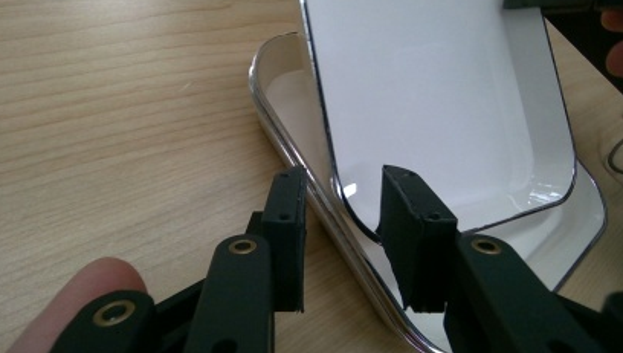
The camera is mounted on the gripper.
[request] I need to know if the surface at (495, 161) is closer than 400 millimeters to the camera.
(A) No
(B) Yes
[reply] B
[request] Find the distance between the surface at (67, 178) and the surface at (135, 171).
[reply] 21 millimeters
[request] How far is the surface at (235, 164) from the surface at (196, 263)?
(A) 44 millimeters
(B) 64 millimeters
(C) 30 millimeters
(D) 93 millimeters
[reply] A
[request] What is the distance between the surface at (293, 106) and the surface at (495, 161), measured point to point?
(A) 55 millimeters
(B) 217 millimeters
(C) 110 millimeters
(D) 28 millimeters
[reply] C
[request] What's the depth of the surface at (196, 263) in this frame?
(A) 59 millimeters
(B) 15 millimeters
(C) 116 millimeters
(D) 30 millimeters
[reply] C
